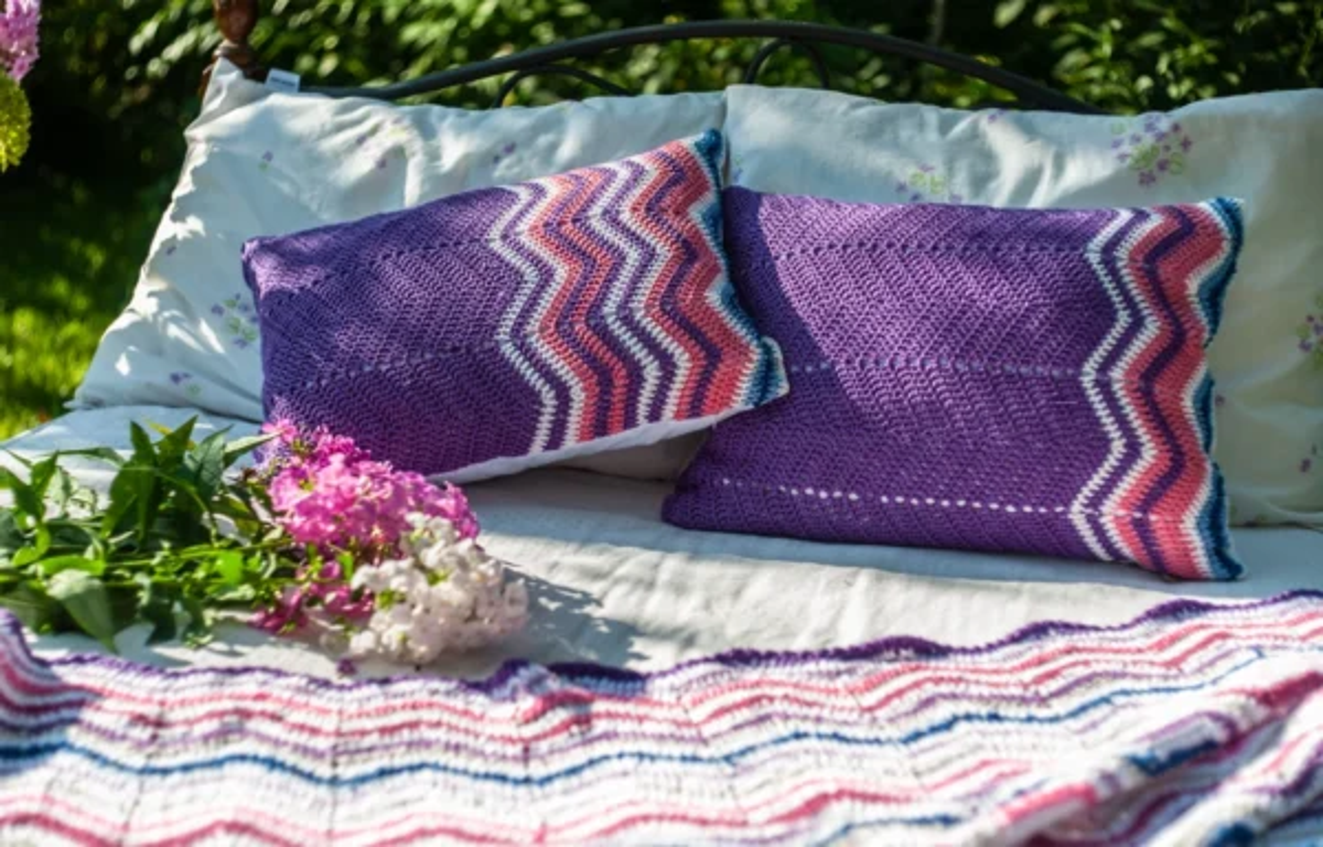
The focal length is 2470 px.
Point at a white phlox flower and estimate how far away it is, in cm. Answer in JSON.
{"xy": [435, 598], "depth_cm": 181.1}
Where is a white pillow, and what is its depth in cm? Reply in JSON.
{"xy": [314, 190], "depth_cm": 244.7}
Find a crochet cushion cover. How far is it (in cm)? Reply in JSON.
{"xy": [980, 382], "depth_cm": 209.7}
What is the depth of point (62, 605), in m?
1.87
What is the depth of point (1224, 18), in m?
3.20
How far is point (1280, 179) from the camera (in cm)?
229.8
